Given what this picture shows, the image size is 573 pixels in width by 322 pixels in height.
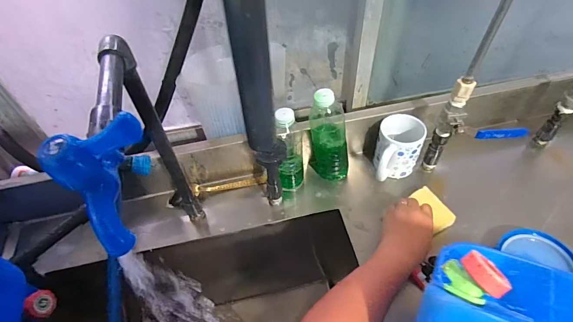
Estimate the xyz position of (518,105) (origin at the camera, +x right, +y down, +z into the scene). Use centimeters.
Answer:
(48.6, -11.7, 71.0)

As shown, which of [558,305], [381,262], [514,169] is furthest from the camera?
[514,169]

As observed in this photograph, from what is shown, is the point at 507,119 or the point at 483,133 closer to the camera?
the point at 483,133

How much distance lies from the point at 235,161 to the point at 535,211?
2.170 ft

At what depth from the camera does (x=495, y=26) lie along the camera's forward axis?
17.74 inches

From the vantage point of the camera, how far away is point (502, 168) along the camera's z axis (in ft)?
2.474

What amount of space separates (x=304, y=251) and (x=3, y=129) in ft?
2.342

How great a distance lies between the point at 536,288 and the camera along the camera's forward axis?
311 millimetres

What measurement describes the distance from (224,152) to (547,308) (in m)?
0.504

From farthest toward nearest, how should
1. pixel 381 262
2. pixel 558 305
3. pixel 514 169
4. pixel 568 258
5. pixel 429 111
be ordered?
1. pixel 514 169
2. pixel 429 111
3. pixel 568 258
4. pixel 381 262
5. pixel 558 305

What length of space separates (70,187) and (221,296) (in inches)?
27.41

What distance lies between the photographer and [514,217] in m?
0.750

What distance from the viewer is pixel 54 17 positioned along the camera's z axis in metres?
0.557

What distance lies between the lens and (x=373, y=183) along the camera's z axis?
0.681 metres

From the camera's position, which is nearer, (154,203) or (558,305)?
(558,305)

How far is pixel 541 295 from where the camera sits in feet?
1.005

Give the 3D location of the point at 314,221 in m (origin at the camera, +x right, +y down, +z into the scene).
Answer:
(0.073, 0.162, 0.901)

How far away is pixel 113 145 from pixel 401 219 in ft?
1.397

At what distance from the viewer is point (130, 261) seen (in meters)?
0.257

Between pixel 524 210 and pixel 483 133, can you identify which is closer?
pixel 483 133

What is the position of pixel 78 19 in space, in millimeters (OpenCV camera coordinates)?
(-354, -241, 577)

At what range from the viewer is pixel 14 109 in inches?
24.72

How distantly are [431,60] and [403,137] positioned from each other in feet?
0.589
